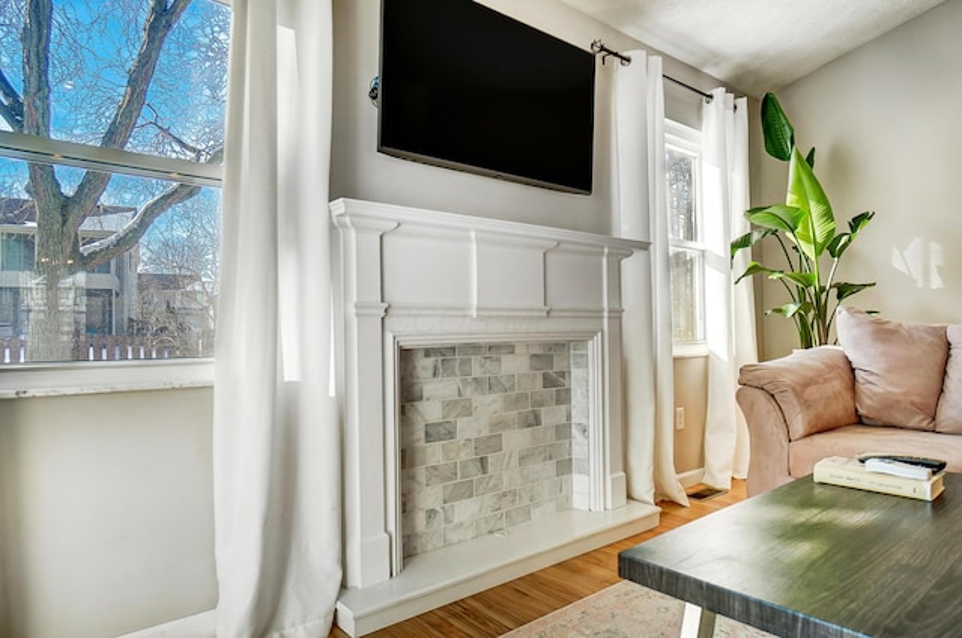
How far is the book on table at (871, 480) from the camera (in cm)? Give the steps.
Edges: (812, 471), (944, 487)
Actual size: about 35.6 cm
Size in pixels = sqrt((944 - 812)^2 + (487 - 471)^2) = 133 px
Focal length: about 590 px
Distance = focal length * actual size / size in pixels = 590 * 35.6 / 133 = 157.9 cm
